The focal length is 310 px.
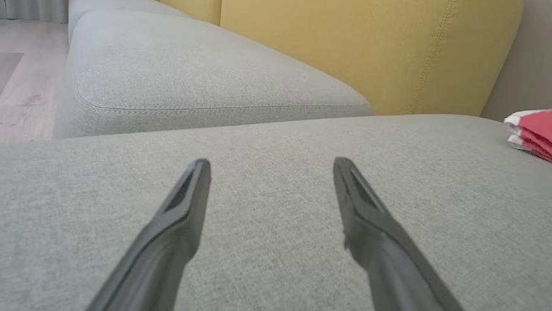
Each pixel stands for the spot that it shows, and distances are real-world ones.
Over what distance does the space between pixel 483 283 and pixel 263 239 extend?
0.10m

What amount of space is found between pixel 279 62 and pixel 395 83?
0.26m

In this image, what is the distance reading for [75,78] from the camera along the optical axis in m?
0.48

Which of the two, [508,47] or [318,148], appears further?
[508,47]

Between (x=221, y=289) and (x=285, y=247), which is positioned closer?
(x=221, y=289)

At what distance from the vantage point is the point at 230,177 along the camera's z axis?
0.20 m

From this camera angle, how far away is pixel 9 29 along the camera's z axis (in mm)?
2209

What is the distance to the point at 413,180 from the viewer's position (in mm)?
227

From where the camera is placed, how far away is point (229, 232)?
0.15 metres

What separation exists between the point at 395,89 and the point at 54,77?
4.929ft

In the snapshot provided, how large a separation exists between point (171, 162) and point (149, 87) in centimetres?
27.7

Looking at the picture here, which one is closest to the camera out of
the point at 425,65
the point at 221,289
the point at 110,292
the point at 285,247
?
the point at 110,292

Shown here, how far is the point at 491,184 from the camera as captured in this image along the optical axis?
0.809 feet

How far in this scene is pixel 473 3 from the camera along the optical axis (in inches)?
23.29

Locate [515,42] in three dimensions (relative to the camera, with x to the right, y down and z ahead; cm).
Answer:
(58.3, -27.5, 74.7)

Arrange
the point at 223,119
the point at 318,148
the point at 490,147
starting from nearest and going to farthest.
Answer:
the point at 318,148
the point at 490,147
the point at 223,119

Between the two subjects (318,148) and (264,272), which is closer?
(264,272)

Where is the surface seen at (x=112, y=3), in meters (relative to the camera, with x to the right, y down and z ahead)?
(-0.794, -0.739, 1.463)

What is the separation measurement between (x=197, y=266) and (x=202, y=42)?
26.71 inches

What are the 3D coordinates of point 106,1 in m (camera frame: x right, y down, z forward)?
(-0.837, -0.759, 1.482)

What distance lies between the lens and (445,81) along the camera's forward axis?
0.66 metres

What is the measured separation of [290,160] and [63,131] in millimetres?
357

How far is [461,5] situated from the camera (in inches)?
23.12
